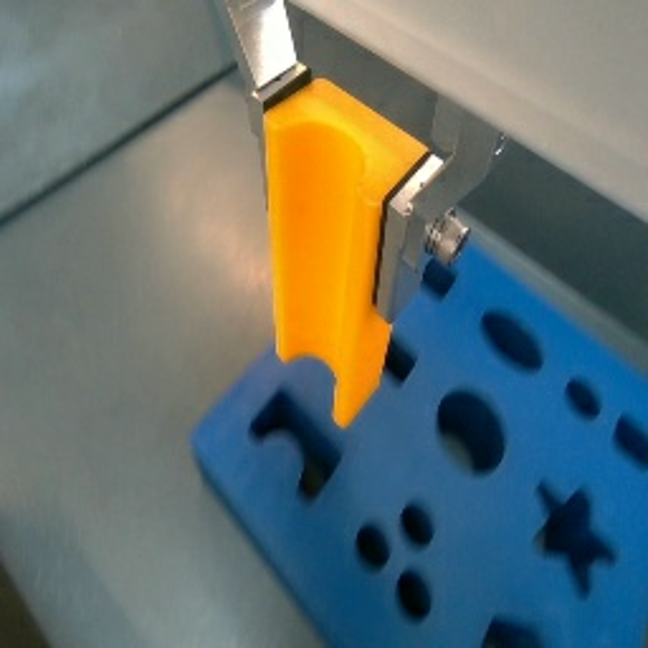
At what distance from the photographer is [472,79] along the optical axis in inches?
2.89

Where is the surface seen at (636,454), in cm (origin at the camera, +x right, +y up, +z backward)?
(21.0, -6.4, -25.7)

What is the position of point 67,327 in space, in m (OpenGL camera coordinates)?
(-0.198, -0.002, -0.311)

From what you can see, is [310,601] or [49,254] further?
[49,254]

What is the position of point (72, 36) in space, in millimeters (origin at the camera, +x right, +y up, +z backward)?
(-237, 209, -379)

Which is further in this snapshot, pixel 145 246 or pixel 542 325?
pixel 145 246

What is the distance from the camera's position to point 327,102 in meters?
0.13

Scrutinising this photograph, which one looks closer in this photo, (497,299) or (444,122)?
(444,122)

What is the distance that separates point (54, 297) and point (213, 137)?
0.663 ft

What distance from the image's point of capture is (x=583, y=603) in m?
0.20

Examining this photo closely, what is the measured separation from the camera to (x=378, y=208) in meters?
0.11

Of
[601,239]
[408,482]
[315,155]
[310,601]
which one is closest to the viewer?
[315,155]

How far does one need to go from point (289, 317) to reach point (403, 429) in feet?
0.35

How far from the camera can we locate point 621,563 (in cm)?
21.4

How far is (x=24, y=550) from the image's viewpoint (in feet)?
0.79

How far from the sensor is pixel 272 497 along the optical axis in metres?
0.22

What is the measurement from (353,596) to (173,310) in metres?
0.22

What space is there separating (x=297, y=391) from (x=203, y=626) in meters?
0.12

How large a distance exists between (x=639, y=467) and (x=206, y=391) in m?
0.29

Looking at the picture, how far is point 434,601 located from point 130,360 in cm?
24.3

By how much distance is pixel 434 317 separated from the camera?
0.28 m

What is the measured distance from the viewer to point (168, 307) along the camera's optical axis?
327 mm

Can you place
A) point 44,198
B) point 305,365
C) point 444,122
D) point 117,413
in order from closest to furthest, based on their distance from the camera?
point 444,122 → point 305,365 → point 117,413 → point 44,198
